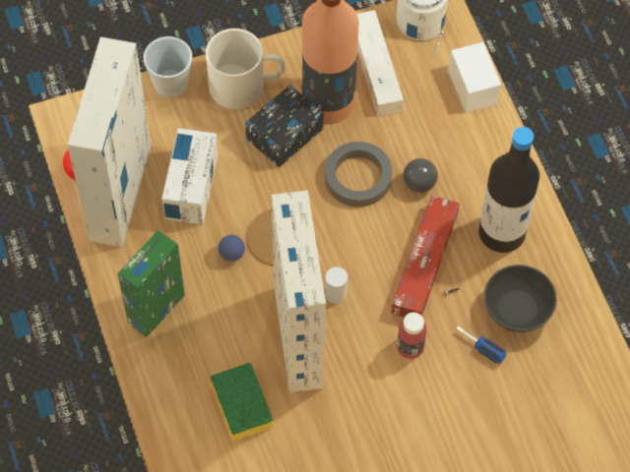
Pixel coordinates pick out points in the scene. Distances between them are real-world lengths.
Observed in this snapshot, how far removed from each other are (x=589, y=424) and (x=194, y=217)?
696mm

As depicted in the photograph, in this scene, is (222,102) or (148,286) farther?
(222,102)

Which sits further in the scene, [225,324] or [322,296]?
[225,324]

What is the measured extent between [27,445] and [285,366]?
1.101m

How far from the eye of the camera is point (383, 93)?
2.918 m

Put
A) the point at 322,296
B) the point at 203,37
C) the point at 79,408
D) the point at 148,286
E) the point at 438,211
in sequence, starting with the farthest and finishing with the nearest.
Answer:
the point at 203,37 → the point at 79,408 → the point at 438,211 → the point at 148,286 → the point at 322,296

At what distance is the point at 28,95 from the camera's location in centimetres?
404.2

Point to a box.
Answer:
[152,283]

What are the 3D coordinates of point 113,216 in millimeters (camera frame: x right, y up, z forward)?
(-309, 30, 2735)

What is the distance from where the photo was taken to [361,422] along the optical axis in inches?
105.99

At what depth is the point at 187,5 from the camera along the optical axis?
415.9 centimetres

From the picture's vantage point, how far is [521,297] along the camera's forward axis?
2.786 meters

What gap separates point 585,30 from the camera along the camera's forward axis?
4134 millimetres

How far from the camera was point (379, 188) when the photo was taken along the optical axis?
2851 millimetres

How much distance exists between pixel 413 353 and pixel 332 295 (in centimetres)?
15.7

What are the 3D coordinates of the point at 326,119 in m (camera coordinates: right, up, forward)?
(0.019, 0.191, 2.919)

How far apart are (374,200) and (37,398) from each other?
3.780 ft

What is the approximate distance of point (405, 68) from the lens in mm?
2984
